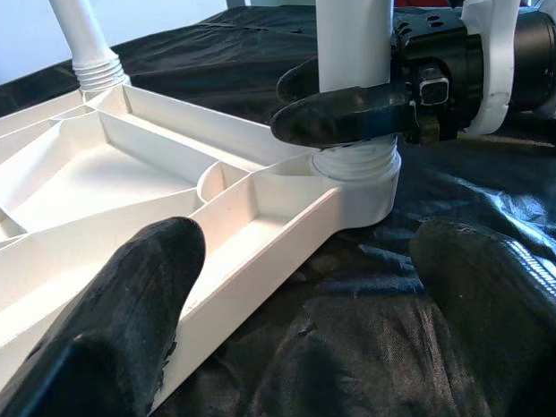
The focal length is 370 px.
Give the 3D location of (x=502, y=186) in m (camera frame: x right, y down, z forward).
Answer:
(0.130, -0.013, 0.211)

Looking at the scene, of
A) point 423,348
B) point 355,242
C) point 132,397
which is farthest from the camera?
point 355,242

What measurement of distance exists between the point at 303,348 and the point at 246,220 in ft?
0.27

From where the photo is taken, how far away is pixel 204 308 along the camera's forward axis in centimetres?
13.6

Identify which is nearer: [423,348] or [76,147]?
[423,348]

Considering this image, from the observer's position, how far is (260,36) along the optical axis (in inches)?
22.11

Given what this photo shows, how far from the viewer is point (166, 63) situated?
1.701ft

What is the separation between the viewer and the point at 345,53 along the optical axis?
0.16 metres

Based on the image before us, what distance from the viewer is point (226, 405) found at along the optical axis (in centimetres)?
13.5

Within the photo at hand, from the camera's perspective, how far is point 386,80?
0.548ft

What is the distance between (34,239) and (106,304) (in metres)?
0.15

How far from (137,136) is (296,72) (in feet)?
0.47

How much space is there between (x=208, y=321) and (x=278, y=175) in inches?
3.53

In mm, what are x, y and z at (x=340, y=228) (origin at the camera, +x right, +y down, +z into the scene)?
(34, 11, 198)

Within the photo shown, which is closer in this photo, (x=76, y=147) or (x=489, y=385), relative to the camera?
(x=489, y=385)

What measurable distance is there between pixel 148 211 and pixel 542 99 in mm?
201

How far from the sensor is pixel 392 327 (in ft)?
0.49

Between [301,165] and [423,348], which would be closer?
[423,348]

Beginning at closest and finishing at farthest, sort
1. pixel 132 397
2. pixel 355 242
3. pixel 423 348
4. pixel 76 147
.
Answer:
pixel 132 397 → pixel 423 348 → pixel 355 242 → pixel 76 147

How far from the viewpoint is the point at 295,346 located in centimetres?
15.0

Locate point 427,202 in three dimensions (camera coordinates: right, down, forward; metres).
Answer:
(0.085, -0.003, 0.209)

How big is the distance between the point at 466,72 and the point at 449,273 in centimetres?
10.8

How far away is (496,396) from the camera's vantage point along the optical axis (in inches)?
2.70
